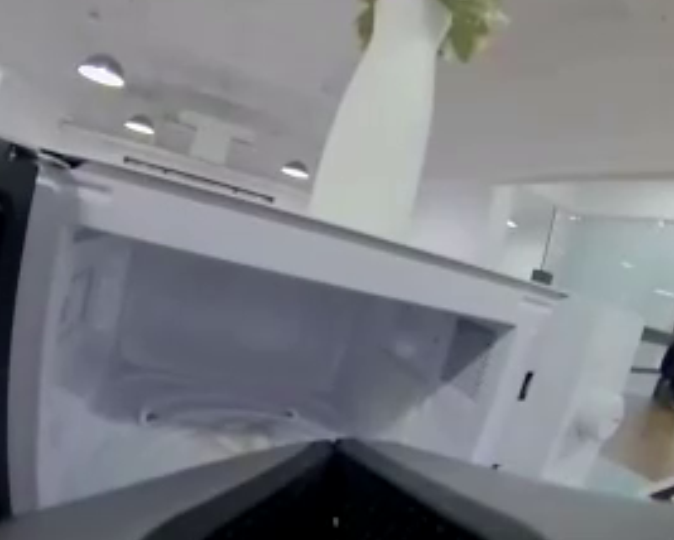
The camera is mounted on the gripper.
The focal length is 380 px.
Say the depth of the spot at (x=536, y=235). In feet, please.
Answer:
approx. 15 ft
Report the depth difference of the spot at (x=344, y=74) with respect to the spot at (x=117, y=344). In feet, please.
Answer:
approx. 13 ft
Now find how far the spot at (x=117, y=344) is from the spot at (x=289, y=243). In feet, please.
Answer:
approx. 1 ft
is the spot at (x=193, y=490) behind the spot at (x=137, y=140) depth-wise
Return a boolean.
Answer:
false
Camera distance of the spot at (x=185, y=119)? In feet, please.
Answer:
approx. 18 ft
